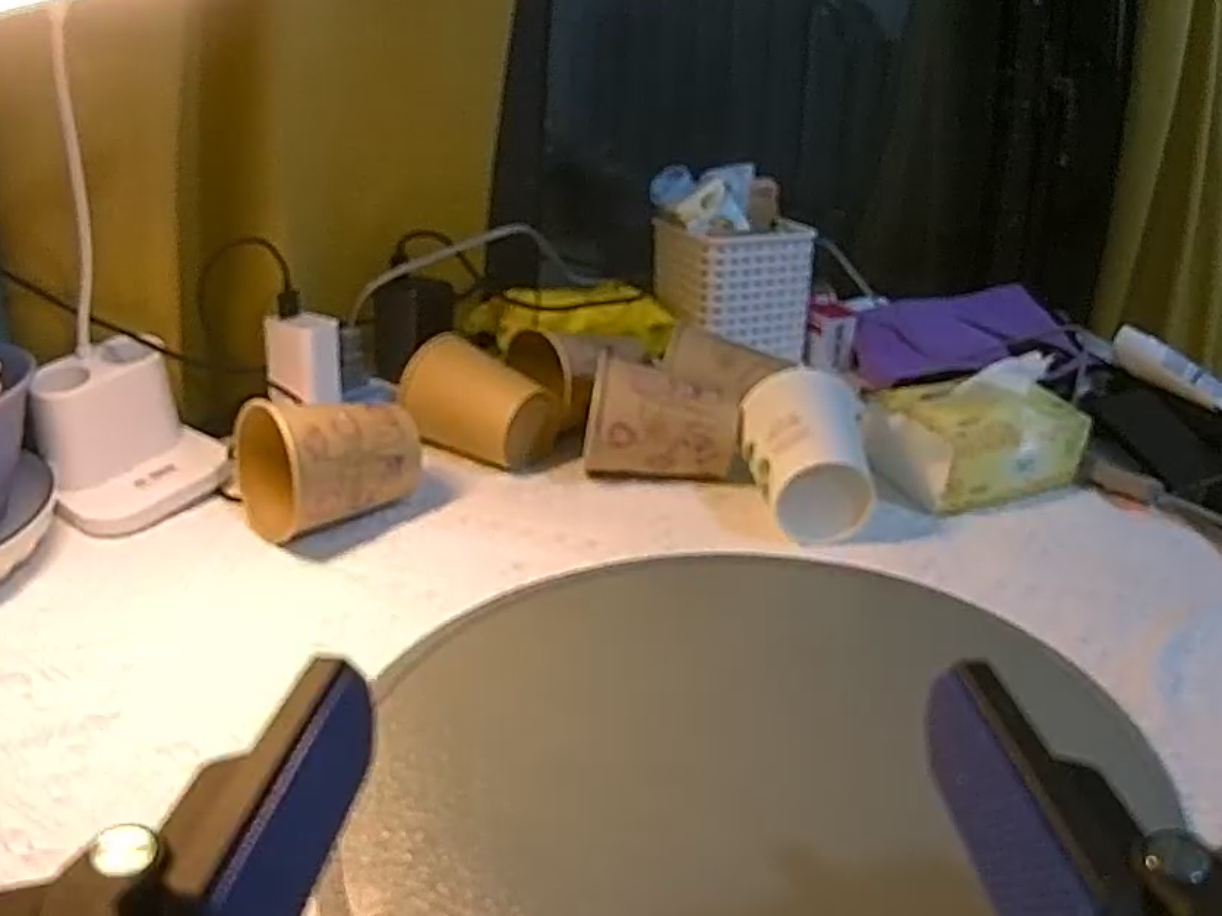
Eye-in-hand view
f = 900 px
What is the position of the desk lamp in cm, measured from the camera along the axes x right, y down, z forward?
(-29.9, 0.1, 44.8)
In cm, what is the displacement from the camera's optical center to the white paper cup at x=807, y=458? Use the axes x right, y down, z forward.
(8.3, 0.7, 44.8)
